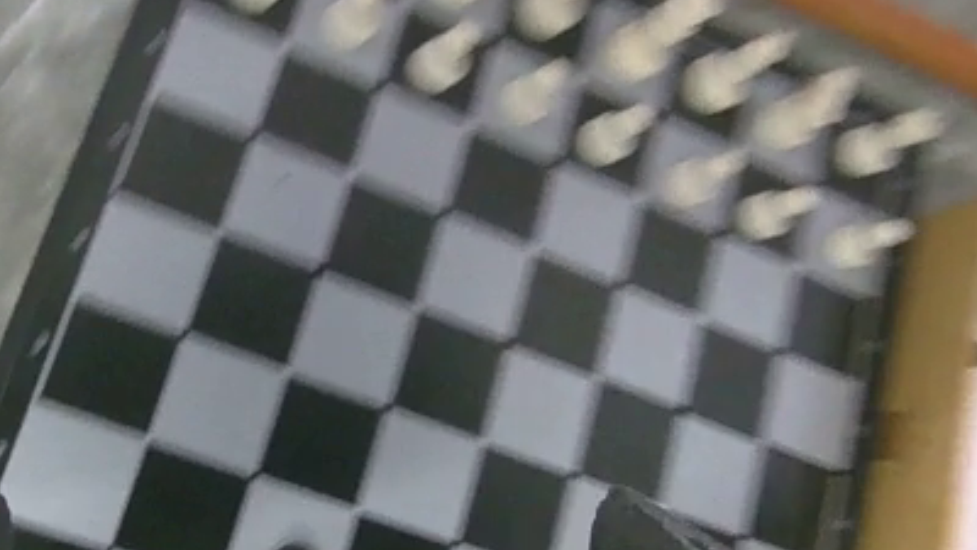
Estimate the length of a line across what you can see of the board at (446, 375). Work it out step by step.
Actual span ~ 27.5 cm
Endpoints: (51, 218), (850, 536)
Span in the image = sqrt((850 - 51)**2 + (536 - 218)**2) = 860 px
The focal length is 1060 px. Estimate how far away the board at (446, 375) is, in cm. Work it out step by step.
Depth = focal length * actual span / span in the image = 1060 * 27.5 / 860 = 33.9 cm
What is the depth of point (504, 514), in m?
0.317
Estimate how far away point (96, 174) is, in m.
0.302
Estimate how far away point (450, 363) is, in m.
0.320
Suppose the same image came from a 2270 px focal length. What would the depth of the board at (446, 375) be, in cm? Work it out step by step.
Depth = focal length * actual span / span in the image = 2270 * 27.5 / 860 = 72.6 cm
